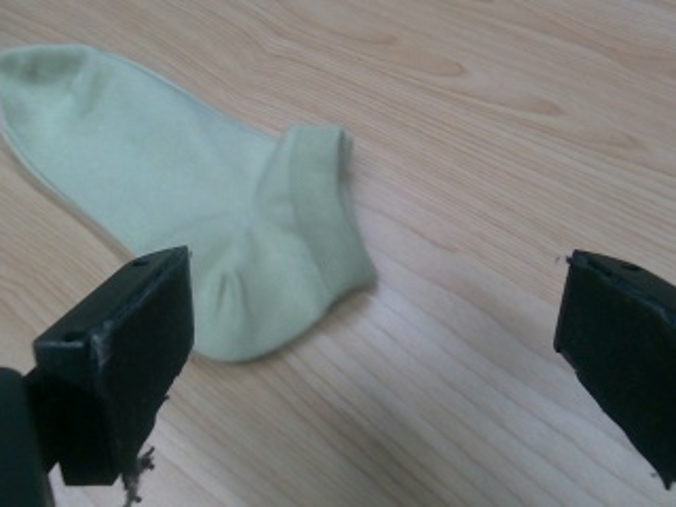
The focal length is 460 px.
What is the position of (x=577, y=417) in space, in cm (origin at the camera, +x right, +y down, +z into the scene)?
(7.6, 5.2, 14.6)

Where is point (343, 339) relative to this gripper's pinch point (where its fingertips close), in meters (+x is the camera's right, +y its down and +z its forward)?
(-0.005, 0.023, 0.047)

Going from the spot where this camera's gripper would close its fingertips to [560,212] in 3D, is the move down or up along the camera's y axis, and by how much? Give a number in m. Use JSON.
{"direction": "up", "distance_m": 0.023}

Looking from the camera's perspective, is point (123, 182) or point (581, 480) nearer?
point (581, 480)

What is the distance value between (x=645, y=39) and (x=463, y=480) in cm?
24.3

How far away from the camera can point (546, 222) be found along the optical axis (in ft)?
0.601

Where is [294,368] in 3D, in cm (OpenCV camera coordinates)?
(-1.5, 3.9, 15.5)

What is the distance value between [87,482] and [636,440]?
0.285 feet

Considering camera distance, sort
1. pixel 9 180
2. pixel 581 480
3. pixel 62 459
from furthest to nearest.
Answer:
pixel 9 180 > pixel 581 480 > pixel 62 459

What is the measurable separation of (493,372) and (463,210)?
0.066 metres

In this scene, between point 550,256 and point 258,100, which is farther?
point 258,100

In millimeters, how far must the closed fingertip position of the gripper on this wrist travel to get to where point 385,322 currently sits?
54

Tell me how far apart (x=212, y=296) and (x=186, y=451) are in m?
0.050

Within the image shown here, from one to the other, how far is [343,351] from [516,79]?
0.163 meters

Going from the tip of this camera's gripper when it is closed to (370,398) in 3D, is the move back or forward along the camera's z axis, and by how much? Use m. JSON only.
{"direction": "forward", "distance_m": 0.037}

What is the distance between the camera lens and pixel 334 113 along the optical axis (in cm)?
21.7

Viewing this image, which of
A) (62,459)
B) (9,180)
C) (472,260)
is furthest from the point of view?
(9,180)

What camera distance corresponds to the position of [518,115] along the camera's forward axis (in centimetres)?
21.5

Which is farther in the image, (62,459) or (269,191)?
(269,191)

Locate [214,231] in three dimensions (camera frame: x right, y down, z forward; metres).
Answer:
(-0.046, -0.008, 0.171)

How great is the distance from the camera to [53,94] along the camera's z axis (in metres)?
0.212

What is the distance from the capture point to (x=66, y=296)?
0.171m

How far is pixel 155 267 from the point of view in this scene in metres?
0.085

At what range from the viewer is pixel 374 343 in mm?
159

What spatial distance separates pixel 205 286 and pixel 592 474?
0.447ft

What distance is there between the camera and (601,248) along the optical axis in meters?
0.177

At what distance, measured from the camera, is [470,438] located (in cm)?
14.3
